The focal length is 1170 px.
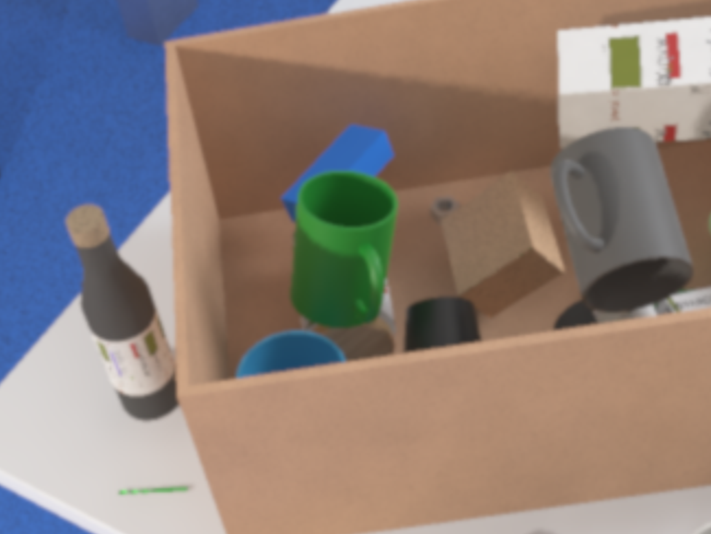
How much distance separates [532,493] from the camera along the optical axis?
3.068 ft

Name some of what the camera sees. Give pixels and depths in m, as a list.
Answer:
- bottle (123, 320): 0.950 m

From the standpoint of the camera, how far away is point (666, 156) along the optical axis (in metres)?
1.215

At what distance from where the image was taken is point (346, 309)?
965 mm

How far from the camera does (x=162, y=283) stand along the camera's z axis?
116.6 centimetres

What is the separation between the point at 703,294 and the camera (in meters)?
0.993

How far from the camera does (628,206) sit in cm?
88.3

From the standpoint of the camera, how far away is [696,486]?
95.6 cm

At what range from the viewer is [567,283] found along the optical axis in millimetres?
1113
